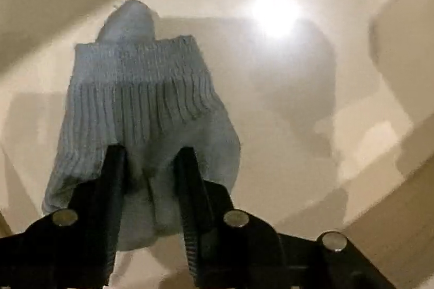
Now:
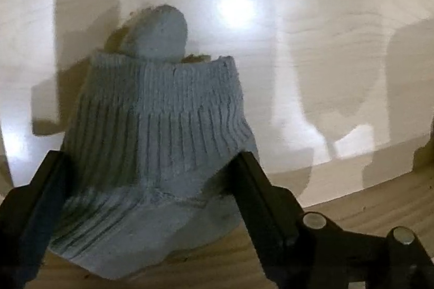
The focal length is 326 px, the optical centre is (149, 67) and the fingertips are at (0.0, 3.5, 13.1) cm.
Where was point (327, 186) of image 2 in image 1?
[367, 194]
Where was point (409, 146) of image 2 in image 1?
out of view
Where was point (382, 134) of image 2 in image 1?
[402, 122]
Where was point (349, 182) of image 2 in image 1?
[387, 180]
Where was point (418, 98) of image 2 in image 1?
[430, 65]
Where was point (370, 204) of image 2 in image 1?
[411, 196]
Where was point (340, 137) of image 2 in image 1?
[359, 146]
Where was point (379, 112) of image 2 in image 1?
[389, 105]
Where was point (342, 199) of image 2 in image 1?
[386, 199]
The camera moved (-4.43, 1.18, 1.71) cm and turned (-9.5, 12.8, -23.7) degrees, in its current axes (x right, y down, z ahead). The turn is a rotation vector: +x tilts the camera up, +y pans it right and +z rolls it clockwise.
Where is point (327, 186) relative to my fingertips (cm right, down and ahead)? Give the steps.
Match in image 1: (367, 194)
Lens distortion: significant, but it mostly cancels in the depth
Without the rotation = (367, 194) rotated by (9.5, -12.8, 23.7) degrees = (220, 178)
Parallax in x = 220 - 327 = -107 px
Pixels from centre = 220 - 149 = 71 px
Depth = (focal length × move right - pixels from centre × move ahead) / parallax = (326 × (-4.43) - 71 × 1.71) / (-107) = (-1444.18 - 121.41) / (-107) = -1565.59 / (-107) = 14.6 cm
Right of the camera ≈ 9.4 cm
Down from the camera ≈ 6.3 cm
From the fingertips = (right, down, depth) - fingertips = (9.4, 6.3, 14.6) - (0.0, 3.5, 13.1) = (9.4, 2.8, 1.5) cm
Between the fingers? no
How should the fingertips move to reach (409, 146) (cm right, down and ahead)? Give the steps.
Match in image 1: out of view, so can't triangulate
Depth ≈ 14.2 cm
Right of the camera ≈ 15.3 cm
Down from the camera ≈ 4.7 cm
From the fingertips = (right, down, depth) - fingertips = (15.3, 4.7, 14.2) - (0.0, 3.5, 13.1) = (15.3, 1.2, 1.1) cm
Between the fingers? no
